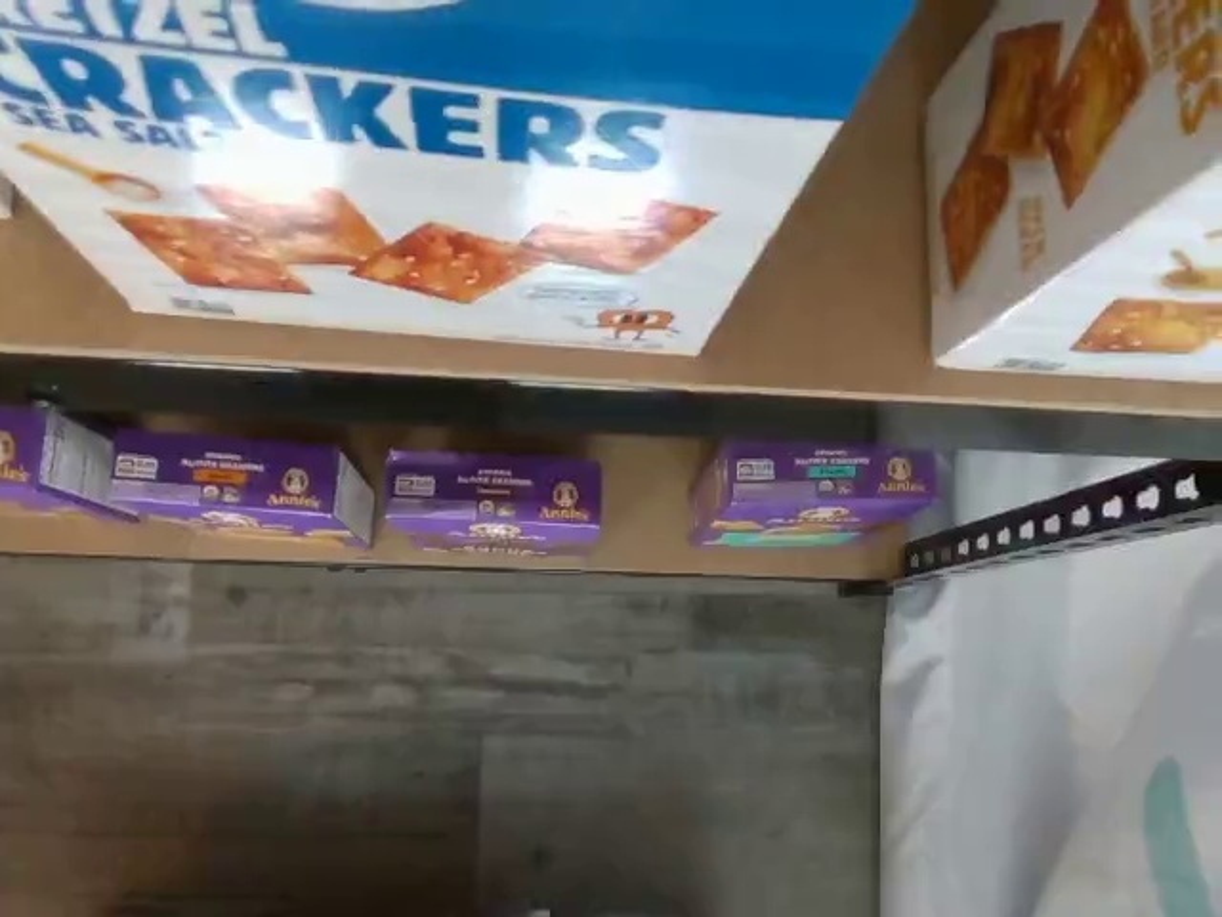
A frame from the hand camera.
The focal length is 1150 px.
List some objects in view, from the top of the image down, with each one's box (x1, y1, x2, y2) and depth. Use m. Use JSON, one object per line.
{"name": "pretzel cracker box", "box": [926, 0, 1222, 382], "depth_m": 0.224}
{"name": "pretzel cracker box", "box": [0, 0, 916, 355], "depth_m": 0.189}
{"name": "purple snack box", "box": [0, 407, 136, 522], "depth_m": 0.739}
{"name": "purple snack box", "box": [111, 430, 374, 546], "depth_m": 0.728}
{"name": "purple snack box", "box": [693, 441, 938, 546], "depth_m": 0.759}
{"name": "purple snack box", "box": [386, 451, 601, 556], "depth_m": 0.741}

